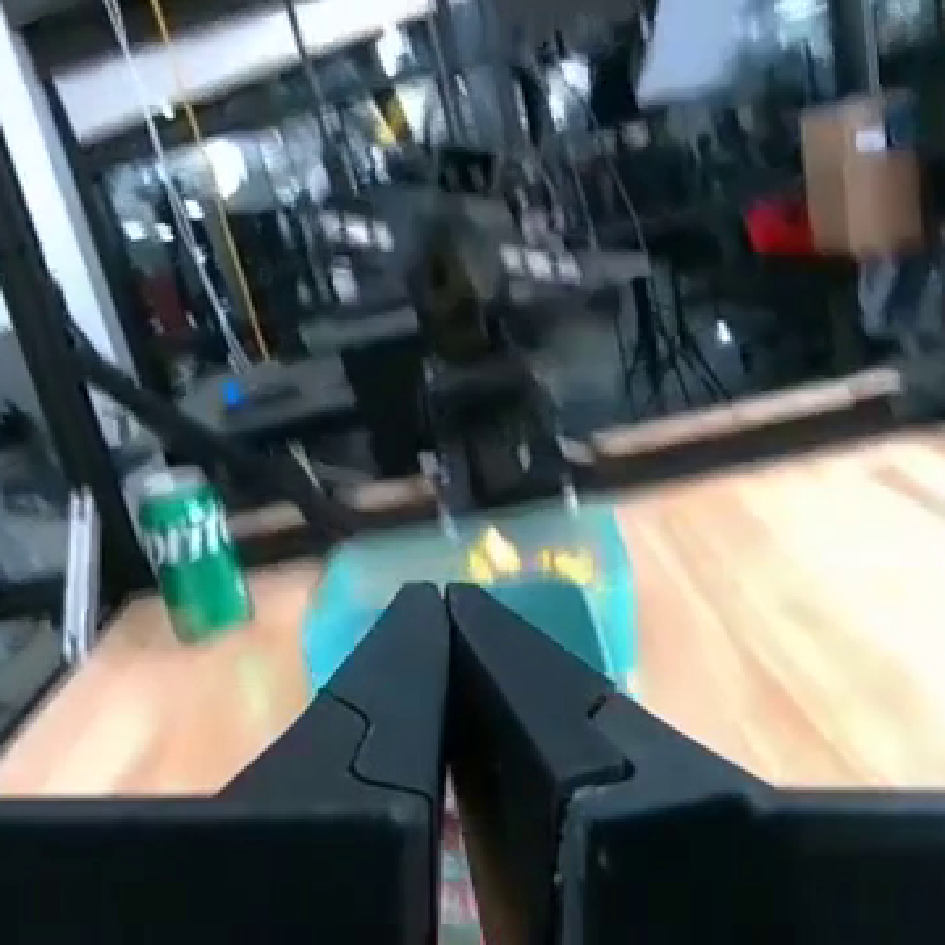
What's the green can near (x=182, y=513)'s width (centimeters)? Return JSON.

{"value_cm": 5.8}

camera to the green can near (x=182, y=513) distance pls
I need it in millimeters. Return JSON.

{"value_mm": 628}

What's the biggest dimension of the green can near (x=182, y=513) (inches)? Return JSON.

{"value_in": 5.2}

